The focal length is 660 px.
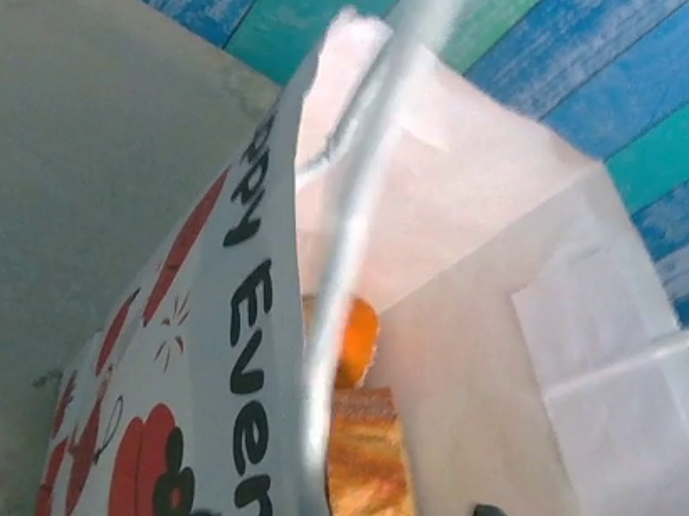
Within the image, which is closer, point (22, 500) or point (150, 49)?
point (22, 500)

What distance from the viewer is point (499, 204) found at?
24.5cm

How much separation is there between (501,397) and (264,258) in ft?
0.47

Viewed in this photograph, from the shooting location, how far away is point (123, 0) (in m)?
0.53

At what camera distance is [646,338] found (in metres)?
0.21

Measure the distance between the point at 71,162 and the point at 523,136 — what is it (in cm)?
30.8

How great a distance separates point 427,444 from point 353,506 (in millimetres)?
74

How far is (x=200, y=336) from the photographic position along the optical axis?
0.492 ft

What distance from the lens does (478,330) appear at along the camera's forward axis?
10.21 inches

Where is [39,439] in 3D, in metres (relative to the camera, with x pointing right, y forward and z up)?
(-0.155, 0.323, -0.092)

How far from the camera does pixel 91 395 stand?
24.7 centimetres

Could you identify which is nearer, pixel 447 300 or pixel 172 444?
pixel 172 444

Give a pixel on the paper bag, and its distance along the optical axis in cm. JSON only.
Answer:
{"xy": [197, 348], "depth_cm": 15.0}

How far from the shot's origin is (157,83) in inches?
19.90

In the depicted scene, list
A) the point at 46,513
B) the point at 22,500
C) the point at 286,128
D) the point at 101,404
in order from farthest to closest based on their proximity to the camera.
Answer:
the point at 22,500, the point at 46,513, the point at 101,404, the point at 286,128

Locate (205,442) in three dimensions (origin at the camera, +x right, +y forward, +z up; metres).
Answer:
(-0.029, 0.132, -0.038)

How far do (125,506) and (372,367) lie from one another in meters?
0.15

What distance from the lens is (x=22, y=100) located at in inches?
16.60
